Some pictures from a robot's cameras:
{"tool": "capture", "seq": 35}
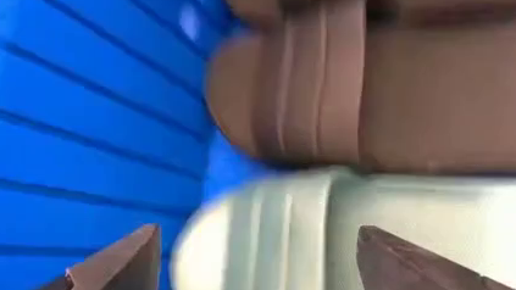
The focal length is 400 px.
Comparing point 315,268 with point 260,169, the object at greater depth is point 260,169.
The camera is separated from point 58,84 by 0.20 metres.
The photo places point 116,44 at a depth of 0.24 metres.
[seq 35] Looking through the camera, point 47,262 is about 0.20 metres away.
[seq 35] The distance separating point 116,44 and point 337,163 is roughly 0.16 metres.
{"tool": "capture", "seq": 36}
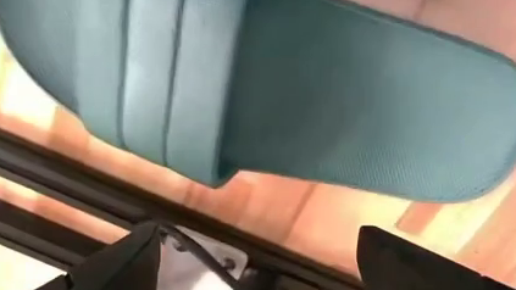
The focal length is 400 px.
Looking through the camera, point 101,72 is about 0.18 metres away.
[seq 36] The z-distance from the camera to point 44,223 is 0.26 metres.
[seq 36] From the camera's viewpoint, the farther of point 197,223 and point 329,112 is point 197,223.
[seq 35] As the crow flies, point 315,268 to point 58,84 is 0.17 metres.
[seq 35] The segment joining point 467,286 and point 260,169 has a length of 0.24 metres.
